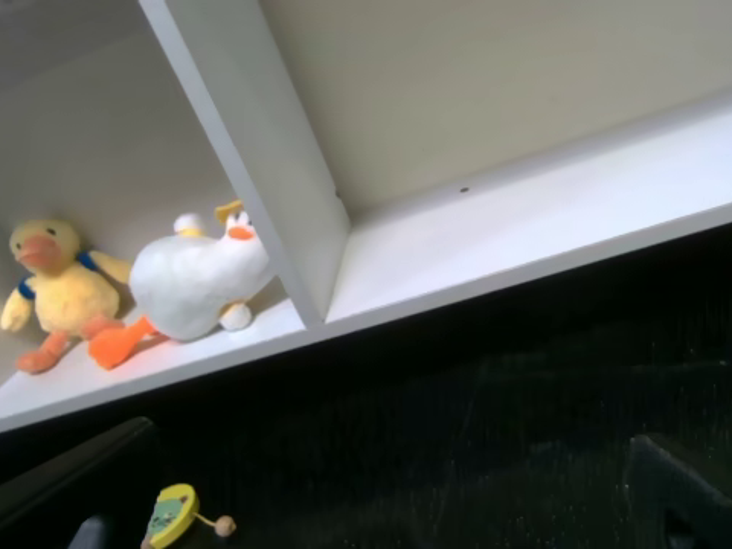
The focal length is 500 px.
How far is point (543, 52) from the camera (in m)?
0.43
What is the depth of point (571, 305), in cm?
38.6
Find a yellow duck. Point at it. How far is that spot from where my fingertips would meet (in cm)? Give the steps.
Where the fingertips would meet: at (401, 432), depth ≈ 9.9 cm
Yellow duck: at (69, 292), depth ≈ 42.5 cm
Forward = object depth − fingertip depth = 42.5 − 9.9 = 32.6 cm
Right of the fingertips ≈ -28.3 cm
Down from the fingertips ≈ -2.0 cm
Distance = √(forward² + right² + down²) = √(32.6² + (-28.3)² + (-2.0)²) = 43.2 cm
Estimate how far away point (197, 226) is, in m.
0.37
